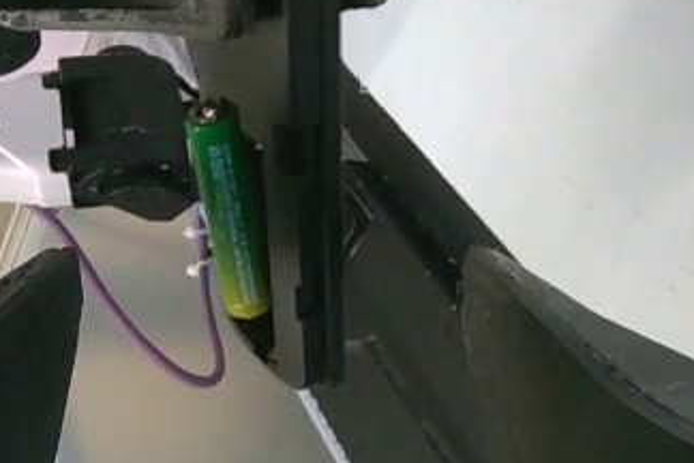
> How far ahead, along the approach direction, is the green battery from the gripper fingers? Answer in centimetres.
roughly 0.9 cm
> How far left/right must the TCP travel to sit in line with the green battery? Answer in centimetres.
left: 0.8 cm
